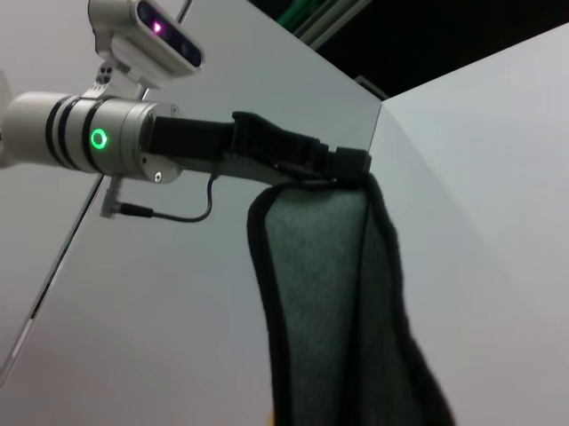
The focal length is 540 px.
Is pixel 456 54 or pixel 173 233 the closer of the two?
pixel 173 233

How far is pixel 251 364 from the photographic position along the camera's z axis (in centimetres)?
78.0

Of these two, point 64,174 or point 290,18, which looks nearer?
point 64,174

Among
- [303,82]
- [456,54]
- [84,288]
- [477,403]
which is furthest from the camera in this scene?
[456,54]

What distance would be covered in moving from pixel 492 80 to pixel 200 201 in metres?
0.49

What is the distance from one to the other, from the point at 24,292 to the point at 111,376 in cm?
14.8

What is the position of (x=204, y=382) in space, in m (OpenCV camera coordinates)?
(-0.118, 0.230, 0.738)

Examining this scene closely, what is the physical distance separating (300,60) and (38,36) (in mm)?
416

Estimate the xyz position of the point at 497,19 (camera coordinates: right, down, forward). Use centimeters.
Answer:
(90.9, -86.2, 239.0)

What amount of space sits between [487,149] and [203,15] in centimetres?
48.6

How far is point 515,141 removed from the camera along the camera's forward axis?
0.74 m

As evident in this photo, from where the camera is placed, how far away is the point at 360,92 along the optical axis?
1.01 meters

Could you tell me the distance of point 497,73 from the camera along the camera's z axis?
0.85 m

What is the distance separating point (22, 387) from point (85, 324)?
0.10 m

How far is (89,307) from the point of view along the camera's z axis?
68.6 centimetres

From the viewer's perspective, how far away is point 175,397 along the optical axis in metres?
0.71

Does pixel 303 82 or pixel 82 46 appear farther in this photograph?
pixel 303 82

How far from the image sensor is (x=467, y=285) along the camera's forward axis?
68.6cm

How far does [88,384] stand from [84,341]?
2.07 inches

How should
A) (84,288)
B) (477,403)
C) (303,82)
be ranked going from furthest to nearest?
(303,82)
(84,288)
(477,403)

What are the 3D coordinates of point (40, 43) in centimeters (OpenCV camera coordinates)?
(-34.3, -23.7, 74.7)

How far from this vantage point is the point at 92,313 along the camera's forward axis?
2.251ft

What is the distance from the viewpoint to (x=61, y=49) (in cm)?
75.7
